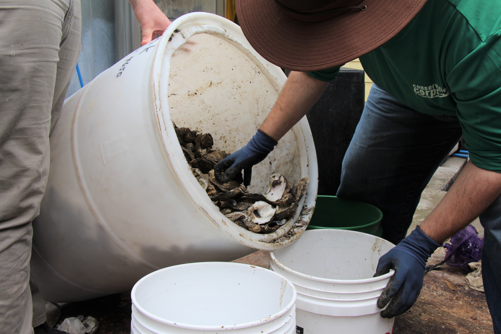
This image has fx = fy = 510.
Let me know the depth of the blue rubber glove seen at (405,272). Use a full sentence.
The blue rubber glove seen at (405,272) is at a depth of 1.19 metres.
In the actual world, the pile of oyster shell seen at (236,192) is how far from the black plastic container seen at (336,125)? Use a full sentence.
In the real scene, the pile of oyster shell seen at (236,192) and the black plastic container seen at (336,125) are separated by 0.74 metres, point to point.
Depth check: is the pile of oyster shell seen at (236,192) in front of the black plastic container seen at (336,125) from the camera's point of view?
Yep.
